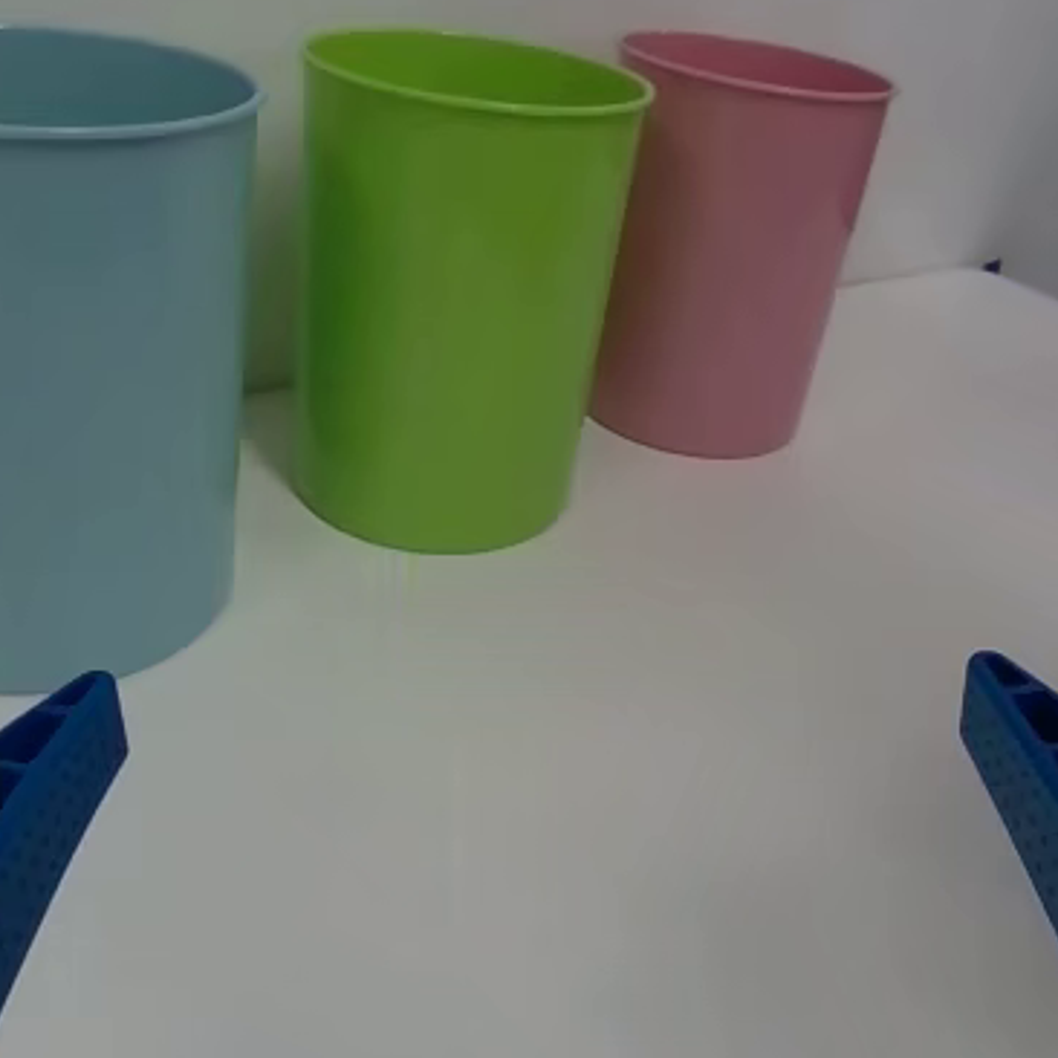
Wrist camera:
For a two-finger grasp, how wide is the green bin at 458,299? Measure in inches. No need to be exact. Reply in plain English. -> About 5 in, judging by the image.
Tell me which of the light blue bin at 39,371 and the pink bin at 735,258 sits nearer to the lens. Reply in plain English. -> It's the light blue bin.
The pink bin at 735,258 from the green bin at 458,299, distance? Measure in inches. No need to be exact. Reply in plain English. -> About 7 in, straight-line.
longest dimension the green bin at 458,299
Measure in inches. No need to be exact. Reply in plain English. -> close to 10 in
